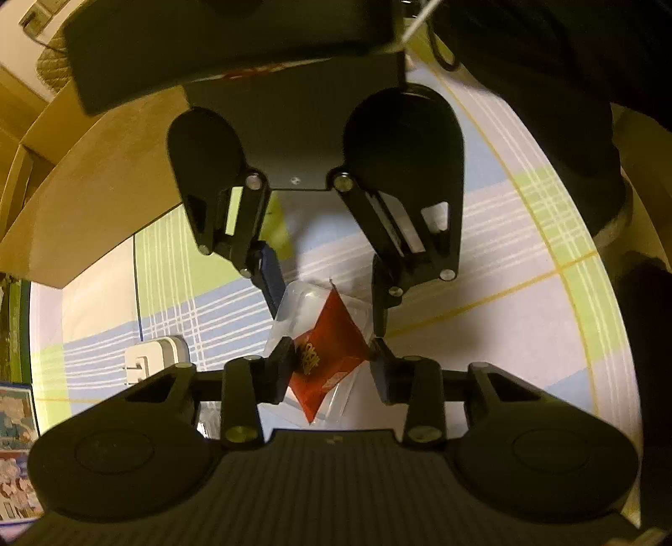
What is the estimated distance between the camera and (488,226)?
0.194 m

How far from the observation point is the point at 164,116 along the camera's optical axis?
0.602 ft

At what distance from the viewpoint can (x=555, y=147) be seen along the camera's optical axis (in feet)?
0.675

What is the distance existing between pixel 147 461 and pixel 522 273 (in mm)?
212

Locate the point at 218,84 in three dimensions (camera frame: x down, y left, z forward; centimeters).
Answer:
(-7.1, 4.4, 9.9)

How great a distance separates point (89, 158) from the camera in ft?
0.581

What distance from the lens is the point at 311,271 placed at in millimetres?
221

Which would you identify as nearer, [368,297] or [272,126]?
[272,126]

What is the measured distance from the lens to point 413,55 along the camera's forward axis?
25.3 centimetres

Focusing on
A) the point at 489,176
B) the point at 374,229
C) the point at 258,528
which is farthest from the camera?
the point at 489,176

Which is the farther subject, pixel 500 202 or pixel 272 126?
pixel 500 202

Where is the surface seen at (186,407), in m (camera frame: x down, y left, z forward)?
(0.038, 0.042, 0.076)

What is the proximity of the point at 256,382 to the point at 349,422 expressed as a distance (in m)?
0.108

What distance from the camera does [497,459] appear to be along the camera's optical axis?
47mm

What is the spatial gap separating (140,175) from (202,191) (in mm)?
135

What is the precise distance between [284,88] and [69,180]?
0.718 ft

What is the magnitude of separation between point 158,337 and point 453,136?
0.887 ft

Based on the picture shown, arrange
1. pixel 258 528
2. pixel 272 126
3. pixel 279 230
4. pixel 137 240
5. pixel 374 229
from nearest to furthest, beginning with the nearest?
pixel 258 528 < pixel 272 126 < pixel 374 229 < pixel 279 230 < pixel 137 240

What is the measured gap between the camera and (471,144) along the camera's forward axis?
21.2 cm

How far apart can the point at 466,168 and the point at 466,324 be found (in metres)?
0.112

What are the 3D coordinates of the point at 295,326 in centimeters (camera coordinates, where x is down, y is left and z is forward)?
(3.7, 2.6, 20.7)

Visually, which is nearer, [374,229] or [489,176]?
[374,229]

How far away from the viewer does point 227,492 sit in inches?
1.65
